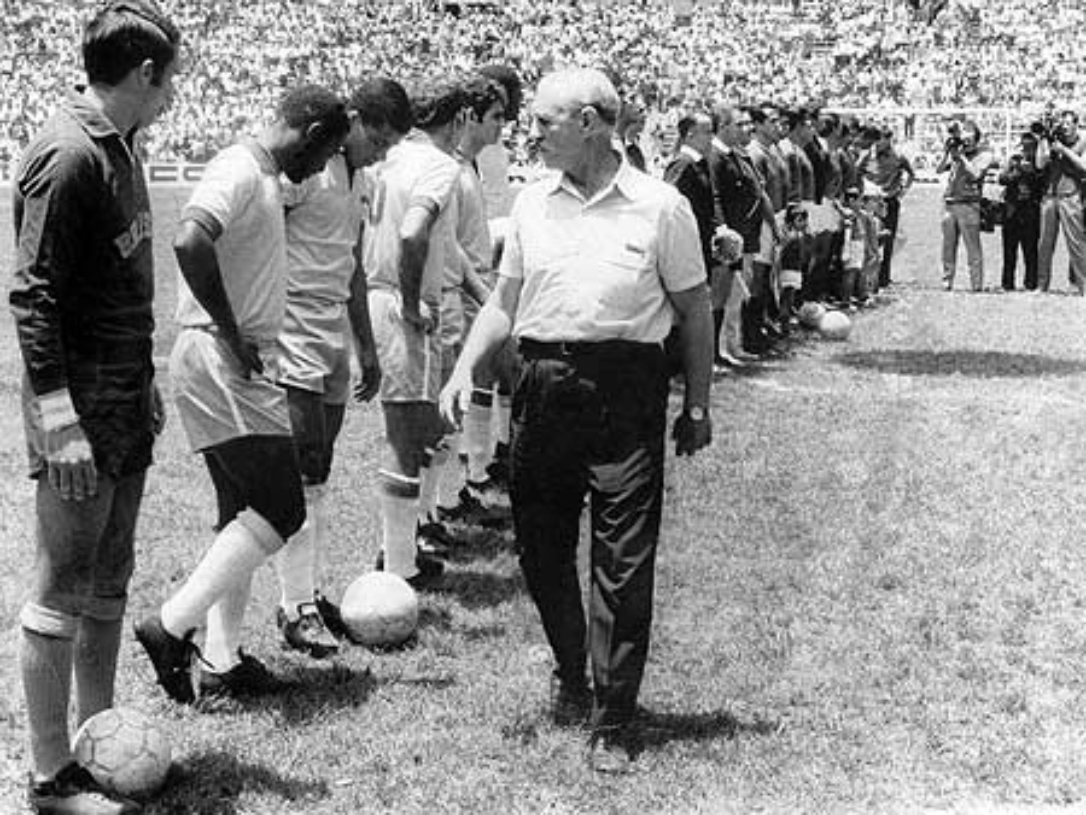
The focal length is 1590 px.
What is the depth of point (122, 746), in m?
4.965
